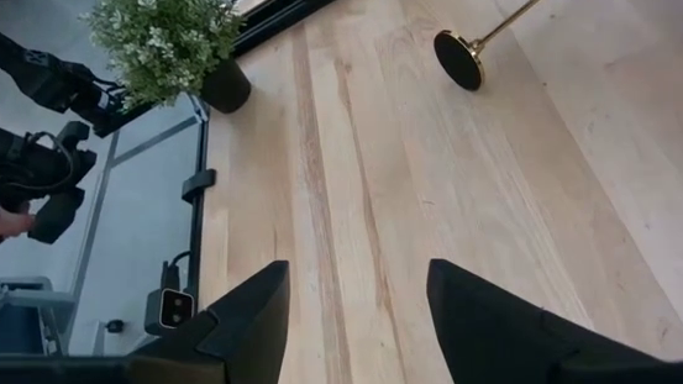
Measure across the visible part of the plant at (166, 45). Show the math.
Physical size ≈ 16.1 cm
Edges: (99, 45), (234, 45)
Size in the image = 234 - 99 = 135 px
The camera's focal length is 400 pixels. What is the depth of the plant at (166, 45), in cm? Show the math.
Depth = focal length × physical size / size in the image = 400 × 16.1 / 135 = 47.7 cm
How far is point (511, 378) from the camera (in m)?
0.067
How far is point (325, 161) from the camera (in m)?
0.477
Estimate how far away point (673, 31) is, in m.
0.340
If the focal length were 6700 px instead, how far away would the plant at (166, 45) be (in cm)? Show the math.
Depth = focal length × physical size / size in the image = 6700 × 16.1 / 135 = 799.0 cm
